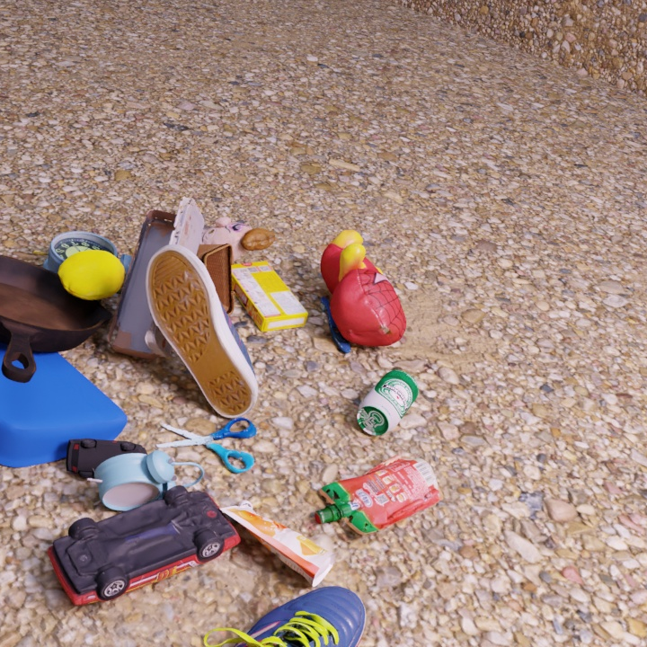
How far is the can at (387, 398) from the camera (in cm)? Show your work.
Edges: (410, 376), (362, 431)
Physical span: about 9.5 cm
Span in the image = sqrt((410 - 362)^2 + (431 - 376)^2) = 73 px
Focal length: about 820 px
Distance = focal length * physical span / span in the image = 820 * 9.5 / 73 = 106.7 cm
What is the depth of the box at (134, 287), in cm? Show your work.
Edges: (183, 198), (131, 356)
Physical span: about 22.7 cm
Span in the image = sqrt((183 - 131)^2 + (356 - 198)^2) = 166 px
Distance = focal length * physical span / span in the image = 820 * 22.7 / 166 = 112.1 cm
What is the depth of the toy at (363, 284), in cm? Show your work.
Edges: (343, 230), (385, 345)
Physical span: about 18.3 cm
Span in the image = sqrt((385 - 343)^2 + (345 - 230)^2) = 122 px
Distance = focal length * physical span / span in the image = 820 * 18.3 / 122 = 123.0 cm
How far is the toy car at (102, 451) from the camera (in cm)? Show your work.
Edges: (67, 447), (146, 452)
Physical span: about 9.0 cm
Span in the image = sqrt((146 - 67)^2 + (452 - 447)^2) = 79 px
Distance = focal length * physical span / span in the image = 820 * 9.0 / 79 = 93.4 cm
